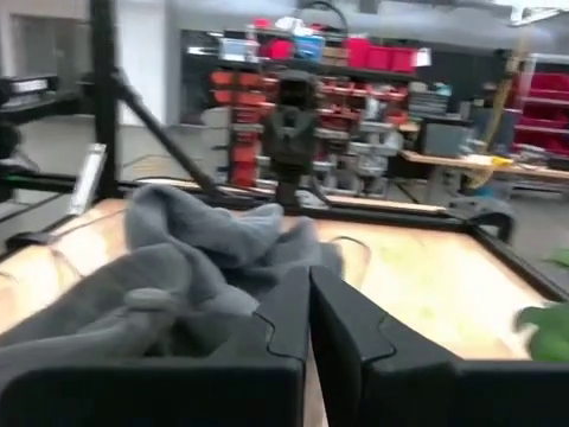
How far is the point at <397, 293> from where the picture was taken?
Options: 1177 millimeters | 1798 millimeters | 771 millimeters | 505 millimeters
=> 505 millimeters
Checking: how far is the point at <53, 253> from my camera right now?
Options: 253 millimeters | 504 millimeters
=> 504 millimeters
Is the point at <368, 325> further away from the camera than the point at <564, 337>?
Options: Yes | No
=> No
Give me the range from the camera to the point at <563, 81>.
Options: 874 millimeters | 4486 millimeters | 1507 millimeters | 2600 millimeters
=> 4486 millimeters
depth of the point at <534, 274>
Options: 1163 millimeters | 580 millimeters
=> 580 millimeters
Estimate how far from the lens the point at <32, 320> is.
Options: 445 millimeters | 208 millimeters
=> 208 millimeters
